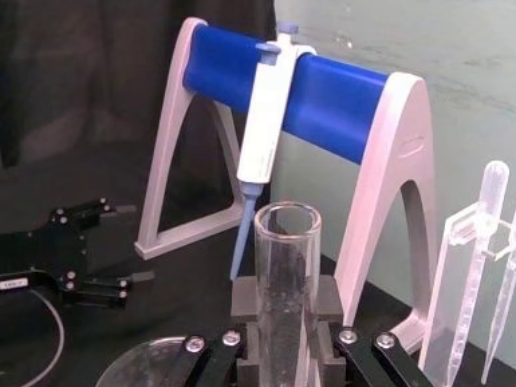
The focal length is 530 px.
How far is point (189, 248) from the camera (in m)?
0.65
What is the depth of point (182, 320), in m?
0.53
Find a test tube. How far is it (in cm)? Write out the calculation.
Pixel: (286, 224)
Edge pixels: (258, 301), (315, 301)
Span in the image = 315 − 258 = 57 px
Physical span ≈ 1.5 cm
Distance = focal length × physical span ÷ span in the image = 530 × 1.5 ÷ 57 = 13.9 cm
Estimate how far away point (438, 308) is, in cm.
37.9
